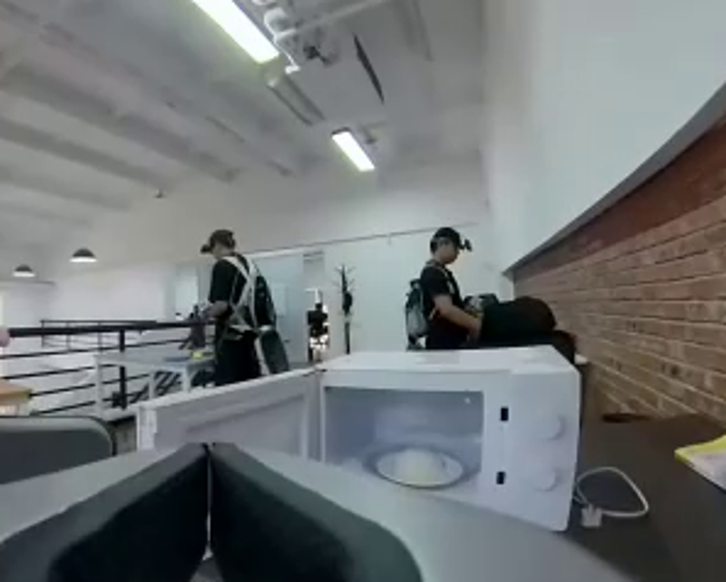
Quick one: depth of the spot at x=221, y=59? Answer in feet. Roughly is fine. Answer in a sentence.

The depth is 10 feet.

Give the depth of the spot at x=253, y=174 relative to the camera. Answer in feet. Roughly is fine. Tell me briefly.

Estimated at 18 feet.

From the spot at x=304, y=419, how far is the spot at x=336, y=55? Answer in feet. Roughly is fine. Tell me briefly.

About 8 feet.

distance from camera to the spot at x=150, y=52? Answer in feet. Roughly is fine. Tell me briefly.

Around 8 feet.

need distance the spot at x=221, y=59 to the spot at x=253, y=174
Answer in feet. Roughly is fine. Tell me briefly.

9 feet

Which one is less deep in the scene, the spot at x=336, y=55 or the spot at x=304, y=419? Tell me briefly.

The spot at x=304, y=419, by the look of it.

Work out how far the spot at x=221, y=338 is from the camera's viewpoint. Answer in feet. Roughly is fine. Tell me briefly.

About 8 feet.

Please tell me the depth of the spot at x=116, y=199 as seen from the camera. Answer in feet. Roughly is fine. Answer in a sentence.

The spot at x=116, y=199 sits about 16 feet away.

